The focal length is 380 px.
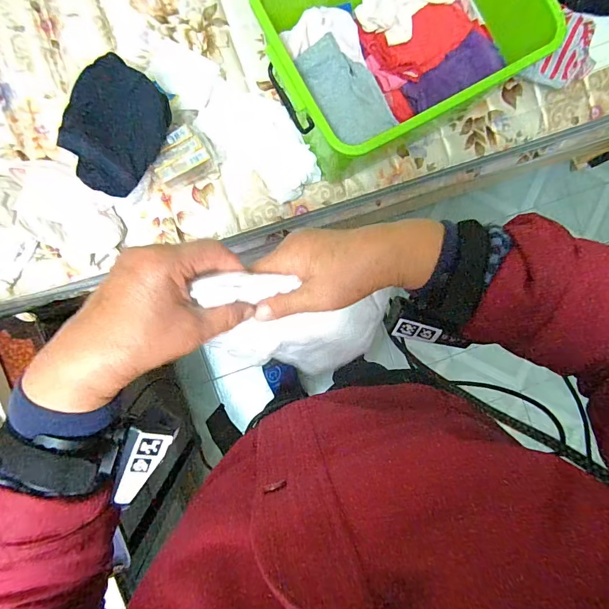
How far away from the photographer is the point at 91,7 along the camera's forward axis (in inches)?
23.76

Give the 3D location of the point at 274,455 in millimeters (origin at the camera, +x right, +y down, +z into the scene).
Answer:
(-22, 110, 276)

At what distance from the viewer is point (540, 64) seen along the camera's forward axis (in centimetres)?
61.7

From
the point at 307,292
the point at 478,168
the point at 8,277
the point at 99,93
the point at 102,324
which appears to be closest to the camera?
the point at 102,324

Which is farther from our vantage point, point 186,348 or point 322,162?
point 322,162

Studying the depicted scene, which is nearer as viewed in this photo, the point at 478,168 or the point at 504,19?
the point at 504,19

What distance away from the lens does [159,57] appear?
60.7cm

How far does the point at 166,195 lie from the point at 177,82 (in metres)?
0.179

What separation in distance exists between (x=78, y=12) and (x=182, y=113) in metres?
0.225

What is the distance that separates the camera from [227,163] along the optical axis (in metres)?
0.631

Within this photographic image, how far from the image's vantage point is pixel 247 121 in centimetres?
62.4

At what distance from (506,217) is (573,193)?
22.0 cm

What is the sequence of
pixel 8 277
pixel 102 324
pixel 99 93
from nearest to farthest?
pixel 102 324
pixel 99 93
pixel 8 277

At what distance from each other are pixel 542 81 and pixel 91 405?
78.8cm

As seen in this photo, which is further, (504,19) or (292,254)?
(504,19)

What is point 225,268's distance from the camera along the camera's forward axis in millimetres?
284

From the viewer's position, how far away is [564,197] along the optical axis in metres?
1.235

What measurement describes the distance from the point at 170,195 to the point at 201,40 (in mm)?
259

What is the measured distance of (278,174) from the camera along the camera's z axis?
630 millimetres

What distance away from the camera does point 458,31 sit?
22.36 inches

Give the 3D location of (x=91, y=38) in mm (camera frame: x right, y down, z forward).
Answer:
(-341, -426, 607)

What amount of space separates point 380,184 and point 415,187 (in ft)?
0.536

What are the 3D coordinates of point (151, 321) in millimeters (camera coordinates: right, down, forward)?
(-96, 11, 238)
